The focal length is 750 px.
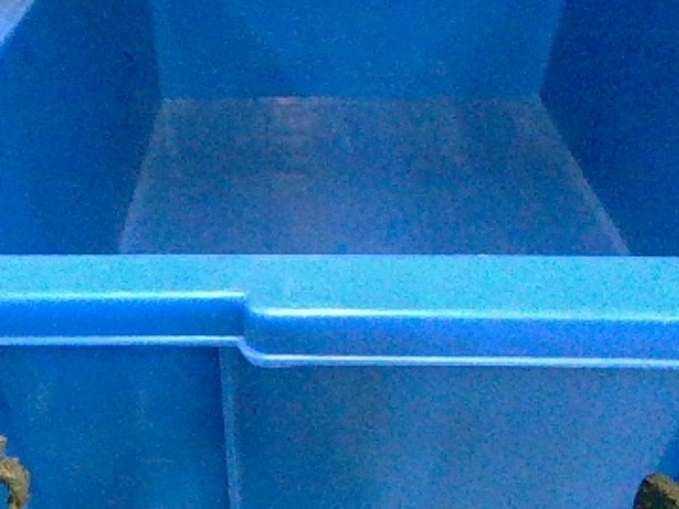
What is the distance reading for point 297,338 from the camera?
16.4 cm

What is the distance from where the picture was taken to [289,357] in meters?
0.167

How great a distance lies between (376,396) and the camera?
19.5cm

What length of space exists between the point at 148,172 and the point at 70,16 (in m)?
0.185

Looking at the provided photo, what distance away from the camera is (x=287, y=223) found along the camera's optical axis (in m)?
0.510

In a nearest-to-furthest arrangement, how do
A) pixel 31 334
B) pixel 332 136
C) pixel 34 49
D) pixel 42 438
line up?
pixel 31 334 < pixel 42 438 < pixel 34 49 < pixel 332 136

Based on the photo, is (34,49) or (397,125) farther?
(397,125)

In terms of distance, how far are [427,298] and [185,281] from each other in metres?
0.053

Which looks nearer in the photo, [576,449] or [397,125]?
[576,449]

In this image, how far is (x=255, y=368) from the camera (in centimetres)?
18.4

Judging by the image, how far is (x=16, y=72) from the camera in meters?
0.296

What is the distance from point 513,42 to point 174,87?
27.8cm

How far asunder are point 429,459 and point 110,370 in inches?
3.69

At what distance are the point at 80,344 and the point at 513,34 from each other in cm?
53.7

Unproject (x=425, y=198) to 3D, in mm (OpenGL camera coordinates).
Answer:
(58, 38, -539)

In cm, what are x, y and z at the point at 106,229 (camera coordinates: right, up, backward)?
(-13.9, 1.5, -43.7)

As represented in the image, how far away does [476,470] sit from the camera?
0.719ft

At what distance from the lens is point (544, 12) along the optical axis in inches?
24.46

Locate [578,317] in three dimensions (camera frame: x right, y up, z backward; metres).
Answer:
(0.050, -0.014, -0.165)

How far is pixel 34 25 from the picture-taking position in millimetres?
322

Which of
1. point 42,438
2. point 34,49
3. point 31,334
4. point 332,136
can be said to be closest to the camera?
point 31,334

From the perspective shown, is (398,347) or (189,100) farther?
(189,100)

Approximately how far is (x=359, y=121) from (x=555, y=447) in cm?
44.7
